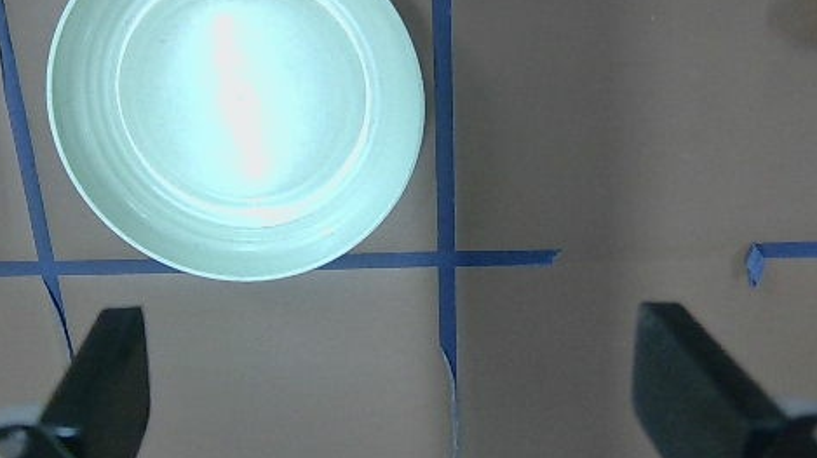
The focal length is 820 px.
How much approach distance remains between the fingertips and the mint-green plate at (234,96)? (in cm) 28.2
